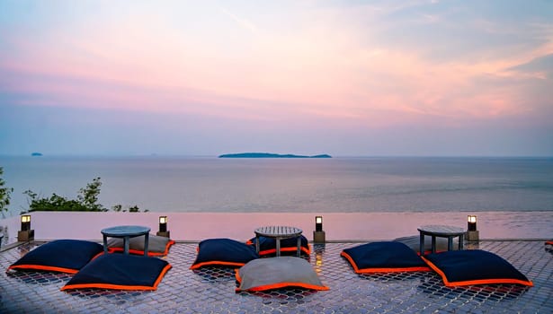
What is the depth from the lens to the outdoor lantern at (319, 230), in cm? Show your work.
Opposite edges: (319, 215), (319, 243)
Actual size parallel to the image plane ≈ 34.1 cm
Apparent size = 243 - 215 = 28 px
Focal length ≈ 400 px
Depth = focal length · actual size / apparent size = 400 · 34.1 / 28 = 487.1 cm
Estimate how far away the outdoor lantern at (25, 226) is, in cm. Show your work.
Opposite edges: (25, 214), (25, 241)
Actual size parallel to the image plane ≈ 32.6 cm
Apparent size = 241 - 214 = 27 px
Depth = focal length · actual size / apparent size = 400 · 32.6 / 27 = 483.0 cm
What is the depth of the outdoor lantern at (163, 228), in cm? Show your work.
Opposite edges: (165, 216), (163, 236)
Actual size parallel to the image plane ≈ 25.8 cm
Apparent size = √((165 - 163)² + (236 - 216)²) = 20 px
Depth = focal length · actual size / apparent size = 400 · 25.8 / 20 = 516.0 cm
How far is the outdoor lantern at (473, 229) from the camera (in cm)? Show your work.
Opposite edges: (472, 214), (472, 241)
Actual size parallel to the image plane ≈ 33.8 cm
Apparent size = 241 - 214 = 27 px
Depth = focal length · actual size / apparent size = 400 · 33.8 / 27 = 500.7 cm
